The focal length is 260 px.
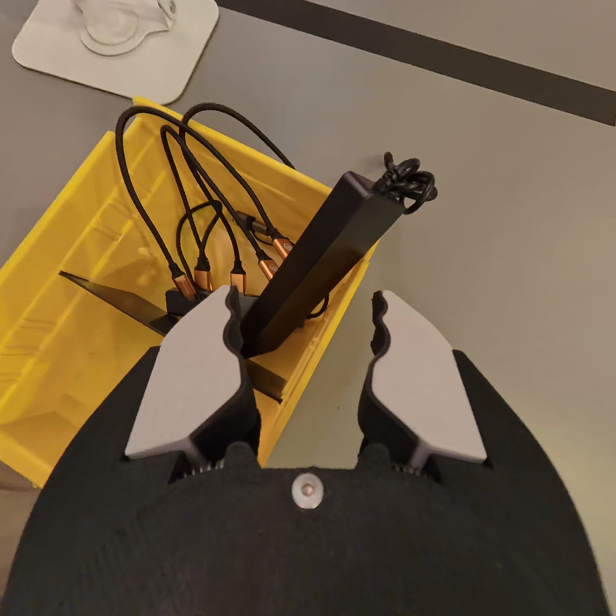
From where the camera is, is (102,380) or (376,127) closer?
(102,380)

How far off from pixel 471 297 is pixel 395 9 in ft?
1.239

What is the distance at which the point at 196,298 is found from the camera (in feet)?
0.813

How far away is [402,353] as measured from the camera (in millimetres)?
86

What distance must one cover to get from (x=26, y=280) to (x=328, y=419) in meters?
0.263

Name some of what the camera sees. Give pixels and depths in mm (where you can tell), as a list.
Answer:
- black divider (129, 301)
- yellow bin (78, 301): 224 mm
- black hub (327, 264): 166 mm

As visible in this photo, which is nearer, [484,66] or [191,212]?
[191,212]

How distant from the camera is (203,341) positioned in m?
0.089

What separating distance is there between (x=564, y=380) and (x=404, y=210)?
24.8 cm

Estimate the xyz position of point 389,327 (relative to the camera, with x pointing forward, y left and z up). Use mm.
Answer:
(98, -30, -7)

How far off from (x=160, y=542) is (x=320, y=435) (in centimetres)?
22.8

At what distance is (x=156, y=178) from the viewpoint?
0.239 meters

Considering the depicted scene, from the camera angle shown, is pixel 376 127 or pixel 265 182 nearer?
pixel 265 182

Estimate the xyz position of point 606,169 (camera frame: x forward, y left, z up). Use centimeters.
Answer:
(29.6, -33.3, 15.5)

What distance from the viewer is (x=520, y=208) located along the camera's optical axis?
0.290 m

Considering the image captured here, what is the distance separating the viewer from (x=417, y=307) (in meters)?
0.272

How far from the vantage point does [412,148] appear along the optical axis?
0.304 metres

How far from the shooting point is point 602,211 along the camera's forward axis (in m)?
0.288
